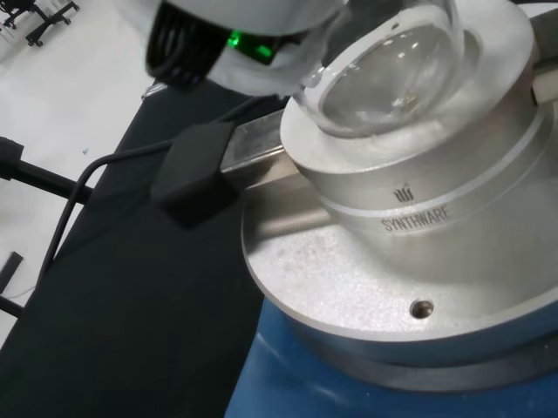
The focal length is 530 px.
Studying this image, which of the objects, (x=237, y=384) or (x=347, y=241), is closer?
(x=347, y=241)

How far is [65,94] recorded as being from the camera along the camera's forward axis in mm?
3845

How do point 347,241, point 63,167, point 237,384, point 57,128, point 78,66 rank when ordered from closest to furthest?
point 347,241 → point 237,384 → point 63,167 → point 57,128 → point 78,66

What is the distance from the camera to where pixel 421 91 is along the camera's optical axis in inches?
5.57

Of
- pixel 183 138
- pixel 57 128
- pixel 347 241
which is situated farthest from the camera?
pixel 57 128

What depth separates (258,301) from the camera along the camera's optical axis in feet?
0.999

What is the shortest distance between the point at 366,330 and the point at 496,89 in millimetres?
70

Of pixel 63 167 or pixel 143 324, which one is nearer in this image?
pixel 143 324

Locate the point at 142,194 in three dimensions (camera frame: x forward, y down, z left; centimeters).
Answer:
(46.9, -1.3, 12.2)

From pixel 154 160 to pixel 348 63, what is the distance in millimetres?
385

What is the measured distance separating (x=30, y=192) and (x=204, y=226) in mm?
2931

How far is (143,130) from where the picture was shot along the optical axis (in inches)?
22.40

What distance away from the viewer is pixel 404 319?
0.137 meters

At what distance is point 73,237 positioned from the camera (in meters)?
0.486

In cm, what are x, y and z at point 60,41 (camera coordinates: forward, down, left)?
(505.9, -159.0, 207.7)

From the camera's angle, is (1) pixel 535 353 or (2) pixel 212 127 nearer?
(1) pixel 535 353

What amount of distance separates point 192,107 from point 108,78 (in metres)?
3.305

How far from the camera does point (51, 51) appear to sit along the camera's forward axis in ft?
16.258

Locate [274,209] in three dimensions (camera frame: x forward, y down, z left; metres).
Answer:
(0.193, 0.000, 0.003)

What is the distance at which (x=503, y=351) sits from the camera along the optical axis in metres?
0.134

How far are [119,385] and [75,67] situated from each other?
14.165 feet

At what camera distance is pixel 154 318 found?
343mm

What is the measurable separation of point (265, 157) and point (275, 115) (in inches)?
0.80
